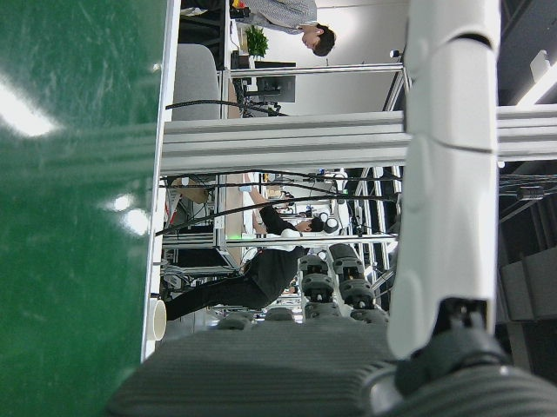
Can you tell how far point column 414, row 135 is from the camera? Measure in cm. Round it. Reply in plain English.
The camera is separated from point column 414, row 135 by 7 cm.
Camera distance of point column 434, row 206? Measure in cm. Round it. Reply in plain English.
Point column 434, row 206 has a depth from the camera of 6 cm.
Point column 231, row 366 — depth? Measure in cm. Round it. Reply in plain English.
In camera coordinates, point column 231, row 366 has a depth of 8 cm.
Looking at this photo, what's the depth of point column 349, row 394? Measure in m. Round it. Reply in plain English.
From where the picture was taken, point column 349, row 394 is about 0.07 m away.
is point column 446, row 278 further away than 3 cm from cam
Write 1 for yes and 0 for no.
1
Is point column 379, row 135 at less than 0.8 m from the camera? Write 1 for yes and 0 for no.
1
